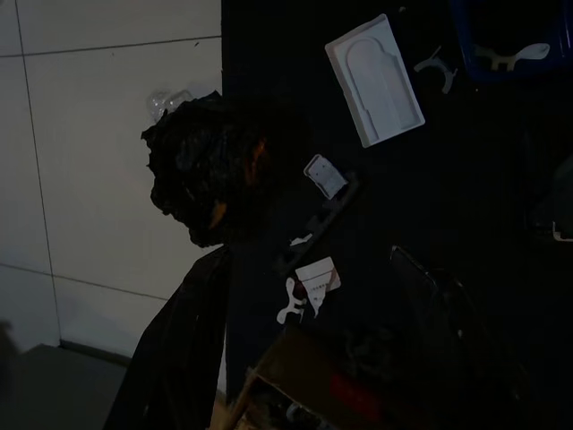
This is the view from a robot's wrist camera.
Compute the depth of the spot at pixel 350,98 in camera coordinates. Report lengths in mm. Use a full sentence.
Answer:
Measured from the camera, the spot at pixel 350,98 is 552 millimeters away.
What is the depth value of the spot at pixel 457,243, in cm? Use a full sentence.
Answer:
From the viewpoint of this photo, the spot at pixel 457,243 is 55.1 centimeters away.
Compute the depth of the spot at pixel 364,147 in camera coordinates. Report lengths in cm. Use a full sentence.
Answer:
The spot at pixel 364,147 has a depth from the camera of 56.2 centimeters.
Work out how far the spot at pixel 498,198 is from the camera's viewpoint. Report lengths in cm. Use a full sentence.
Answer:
From the lens, the spot at pixel 498,198 is about 51.6 centimeters away.
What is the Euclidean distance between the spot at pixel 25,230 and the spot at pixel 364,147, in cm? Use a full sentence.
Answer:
The straight-line distance between the spot at pixel 25,230 and the spot at pixel 364,147 is 87.9 centimeters.
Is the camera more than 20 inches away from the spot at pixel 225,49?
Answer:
yes
